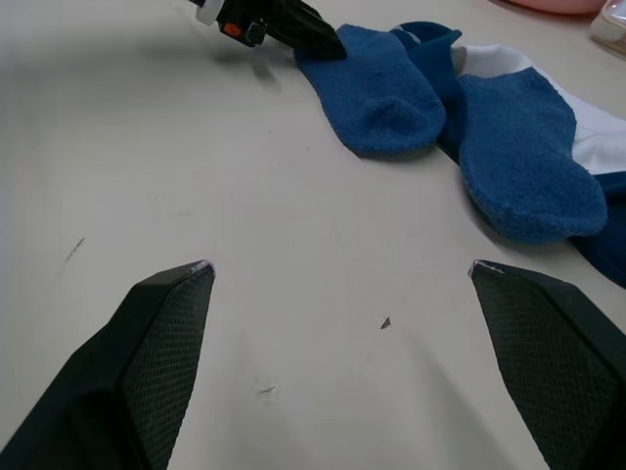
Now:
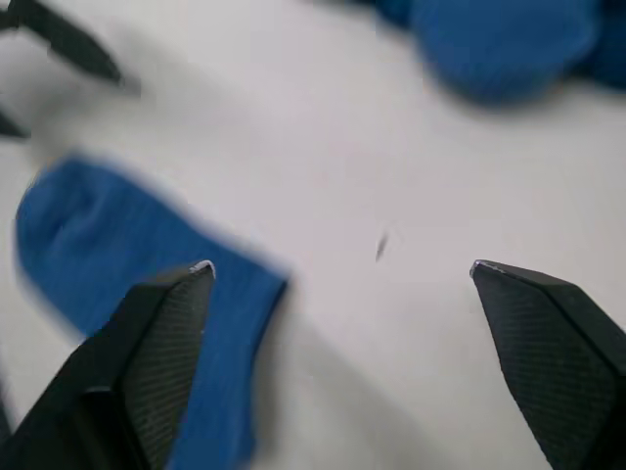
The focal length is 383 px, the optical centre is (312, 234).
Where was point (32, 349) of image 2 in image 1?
[12, 287]
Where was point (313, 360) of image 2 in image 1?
[293, 394]
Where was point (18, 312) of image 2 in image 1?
[10, 246]
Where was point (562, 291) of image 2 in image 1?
on the gripper
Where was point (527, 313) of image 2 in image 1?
on the gripper
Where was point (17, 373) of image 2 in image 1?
out of view
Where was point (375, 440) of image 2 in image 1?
out of view
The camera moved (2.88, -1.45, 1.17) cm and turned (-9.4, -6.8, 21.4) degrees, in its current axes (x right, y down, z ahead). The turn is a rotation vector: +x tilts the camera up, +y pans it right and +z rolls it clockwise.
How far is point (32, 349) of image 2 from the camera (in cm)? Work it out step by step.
Match in image 1: (12, 287)
Lens distortion: small
With the camera's turn undone = (12, 287) rotated by (9.4, 6.8, -21.4) degrees = (110, 311)
Disparity in x = 110 - 32 = 78 px
Pixels from centre = 110 - 312 = -202 px
Depth = (focal length · move right - pixels from centre · move ahead) / disparity = (383 · 2.88 - (-202) · 1.17) / 78 = (1103.04 - (-236.34)) / 78 = 1339.38 / 78 = 17.2 cm
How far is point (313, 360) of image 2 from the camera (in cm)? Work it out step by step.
Match in image 1: (293, 394)
Lens distortion: small
With the camera's turn undone = (293, 394) rotated by (9.4, 6.8, -21.4) degrees = (383, 315)
Disparity in x = 383 - 313 = 70 px
Pixels from centre = 383 - 312 = 71 px
Depth = (focal length · move right - pixels from centre · move ahead) / disparity = (383 · 2.88 - 71 · 1.17) / 70 = (1103.04 - 83.07) / 70 = 1019.97 / 70 = 14.6 cm
